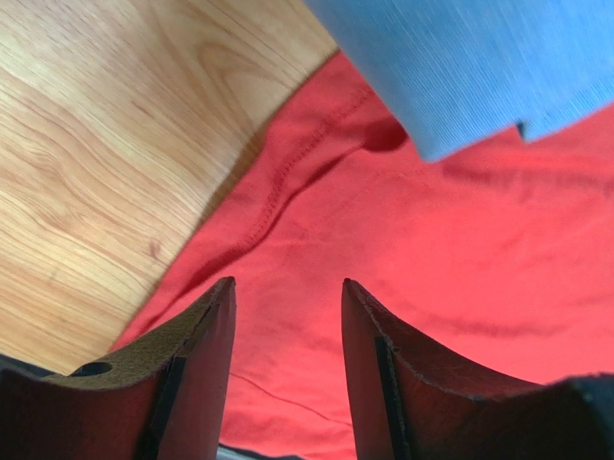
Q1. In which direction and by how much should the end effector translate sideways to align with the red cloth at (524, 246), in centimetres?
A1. Right: 13.3 cm.

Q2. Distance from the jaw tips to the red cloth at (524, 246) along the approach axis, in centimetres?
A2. About 6.9 cm.

